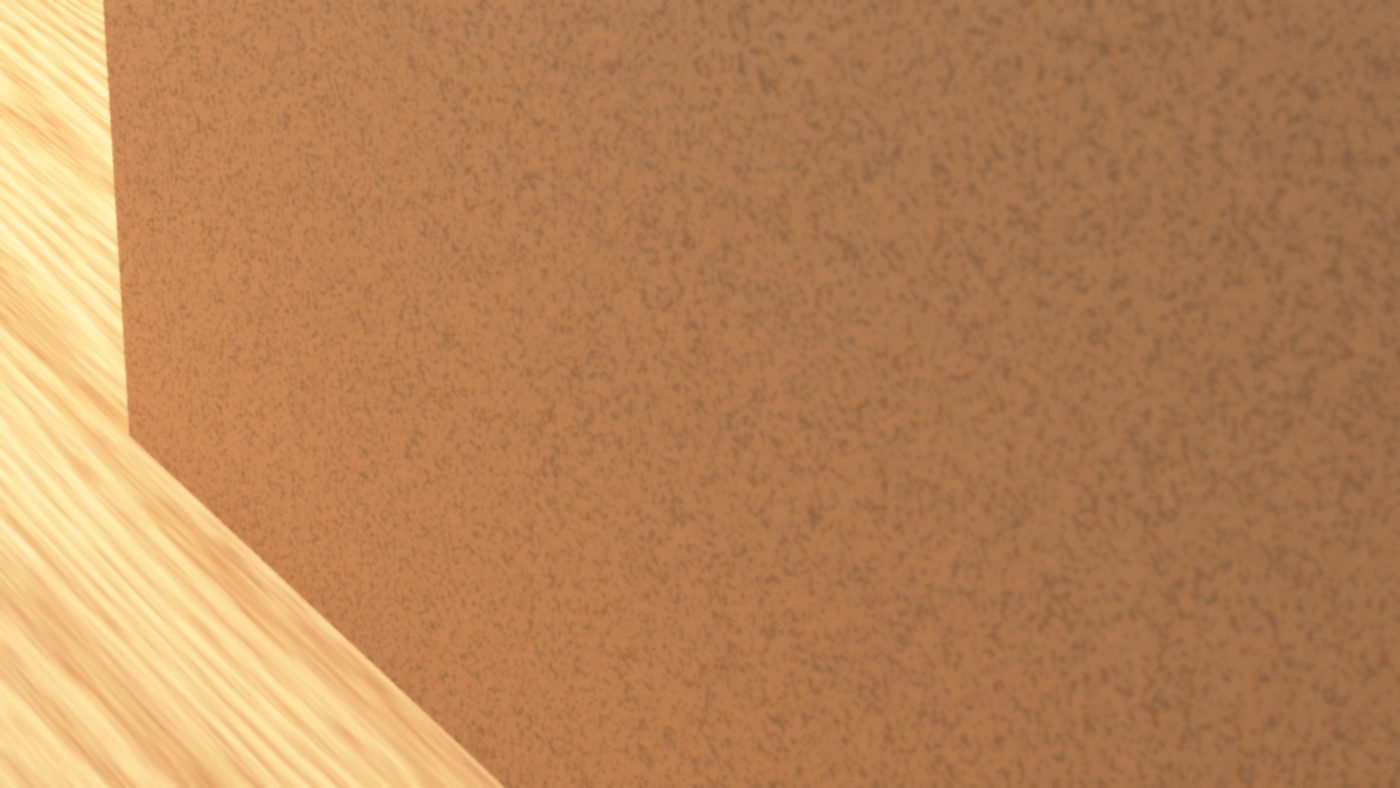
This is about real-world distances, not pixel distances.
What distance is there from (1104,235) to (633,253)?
0.081m

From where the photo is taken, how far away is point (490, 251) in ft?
1.166

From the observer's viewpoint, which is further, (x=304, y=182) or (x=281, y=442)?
(x=281, y=442)

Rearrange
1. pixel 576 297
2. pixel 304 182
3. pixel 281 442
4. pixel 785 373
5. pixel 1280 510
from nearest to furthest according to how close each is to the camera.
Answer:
pixel 1280 510
pixel 785 373
pixel 576 297
pixel 304 182
pixel 281 442

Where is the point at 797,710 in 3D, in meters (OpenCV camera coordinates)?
(0.011, 0.036, 0.322)

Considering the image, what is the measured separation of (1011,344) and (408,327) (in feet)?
0.412

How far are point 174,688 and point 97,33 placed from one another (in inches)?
10.57

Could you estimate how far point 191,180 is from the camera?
1.398 ft

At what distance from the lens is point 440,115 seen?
1.173ft

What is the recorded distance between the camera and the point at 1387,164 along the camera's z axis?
22.9 centimetres

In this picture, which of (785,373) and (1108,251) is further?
(785,373)

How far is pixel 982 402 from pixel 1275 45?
0.057 meters

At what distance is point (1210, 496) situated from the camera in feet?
0.840

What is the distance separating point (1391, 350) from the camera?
234mm

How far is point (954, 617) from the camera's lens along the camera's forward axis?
0.293 meters

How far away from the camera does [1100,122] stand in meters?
0.256

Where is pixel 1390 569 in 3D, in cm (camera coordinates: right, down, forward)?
(5.8, 1.5, 24.0)

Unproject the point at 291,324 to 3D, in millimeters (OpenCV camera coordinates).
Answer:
(-59, -10, 409)

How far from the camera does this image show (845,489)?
30.4 cm

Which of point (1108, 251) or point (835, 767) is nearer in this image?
point (1108, 251)

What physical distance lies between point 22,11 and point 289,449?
0.264 meters

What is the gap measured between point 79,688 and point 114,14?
0.343ft

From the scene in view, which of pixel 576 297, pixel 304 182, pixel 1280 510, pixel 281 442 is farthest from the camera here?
pixel 281 442
